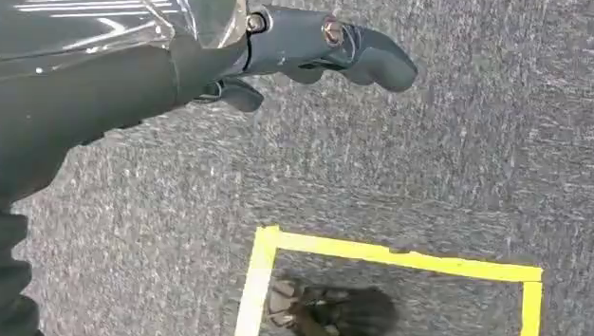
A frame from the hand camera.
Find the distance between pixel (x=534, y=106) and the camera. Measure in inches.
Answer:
About 14.2 inches
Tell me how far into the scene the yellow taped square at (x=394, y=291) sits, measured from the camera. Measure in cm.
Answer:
About 38.8 centimeters
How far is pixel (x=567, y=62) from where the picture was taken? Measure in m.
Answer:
About 0.355 meters
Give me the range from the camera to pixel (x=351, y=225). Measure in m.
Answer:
About 0.386 meters
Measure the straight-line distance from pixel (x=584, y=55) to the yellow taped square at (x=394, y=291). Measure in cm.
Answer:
About 27.2 centimeters
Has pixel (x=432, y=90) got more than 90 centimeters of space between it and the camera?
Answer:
No
